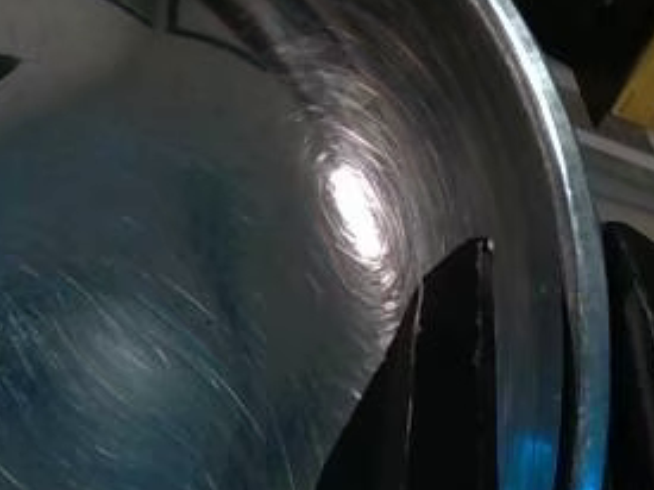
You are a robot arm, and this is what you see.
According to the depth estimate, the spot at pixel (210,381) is 13.6 centimeters from the camera.
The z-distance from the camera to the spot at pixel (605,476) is 8.2 centimeters.
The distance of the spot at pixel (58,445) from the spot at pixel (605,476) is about 8.2 centimeters.
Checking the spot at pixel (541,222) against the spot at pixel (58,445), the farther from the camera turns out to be the spot at pixel (58,445).
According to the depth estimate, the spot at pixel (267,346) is 13.5 centimeters from the camera.
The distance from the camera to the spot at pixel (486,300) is 8.7 centimeters.
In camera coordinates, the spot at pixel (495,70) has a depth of 10.2 centimeters.
